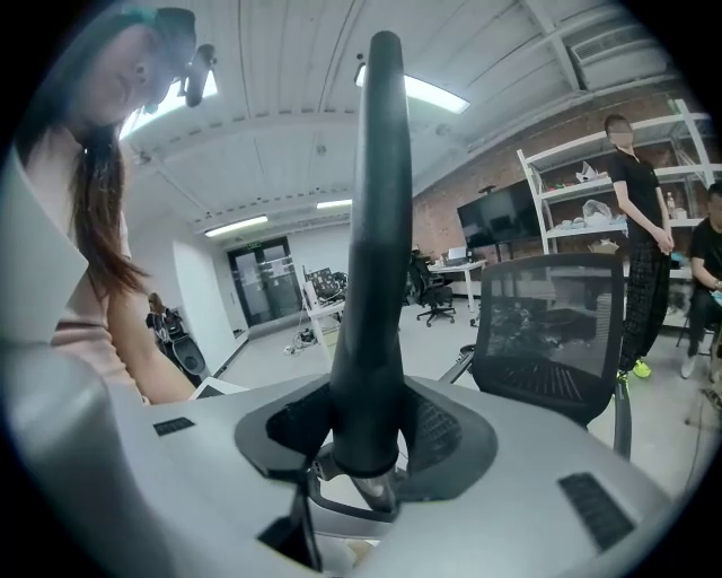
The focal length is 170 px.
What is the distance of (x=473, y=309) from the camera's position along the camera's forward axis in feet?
8.648

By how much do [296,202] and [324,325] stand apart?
2877mm

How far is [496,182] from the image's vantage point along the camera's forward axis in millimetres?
2153

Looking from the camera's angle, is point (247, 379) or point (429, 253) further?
point (429, 253)

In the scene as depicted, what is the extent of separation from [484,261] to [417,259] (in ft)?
4.087

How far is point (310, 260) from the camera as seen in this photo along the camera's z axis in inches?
211.56

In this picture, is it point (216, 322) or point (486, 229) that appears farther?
point (216, 322)

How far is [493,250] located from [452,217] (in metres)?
1.158

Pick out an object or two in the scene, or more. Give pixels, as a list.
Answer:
- black tapered nozzle [371, 261]

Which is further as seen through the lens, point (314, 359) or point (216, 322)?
point (216, 322)

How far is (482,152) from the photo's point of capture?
2.151 metres

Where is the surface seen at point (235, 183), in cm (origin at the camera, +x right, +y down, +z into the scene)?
(-223.6, -191.2, 223.1)

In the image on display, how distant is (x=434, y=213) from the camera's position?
144.69 inches

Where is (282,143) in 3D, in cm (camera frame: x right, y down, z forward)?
(-115.1, -210.7, 180.5)

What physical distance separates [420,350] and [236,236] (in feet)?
17.814

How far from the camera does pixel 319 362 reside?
2373mm

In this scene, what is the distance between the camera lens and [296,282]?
208.00 inches

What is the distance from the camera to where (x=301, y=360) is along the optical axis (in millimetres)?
2575
